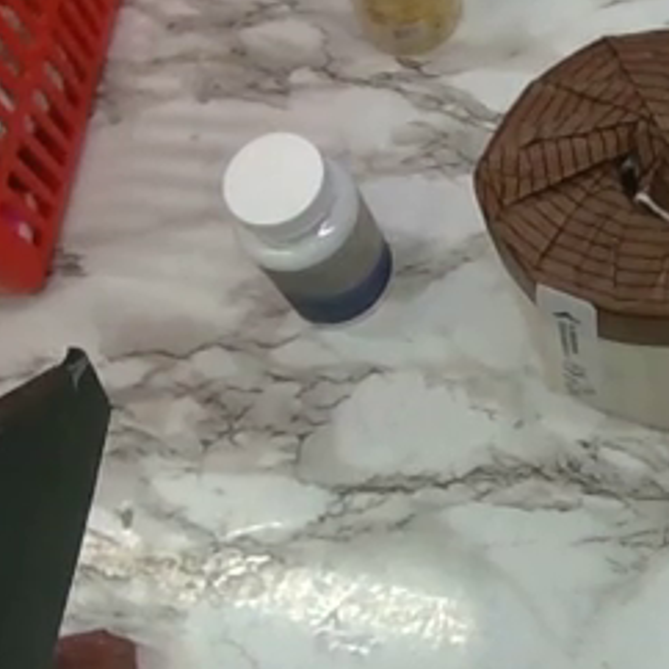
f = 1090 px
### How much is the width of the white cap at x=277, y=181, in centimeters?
3.9 cm

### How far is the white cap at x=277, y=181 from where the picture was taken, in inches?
15.5 in

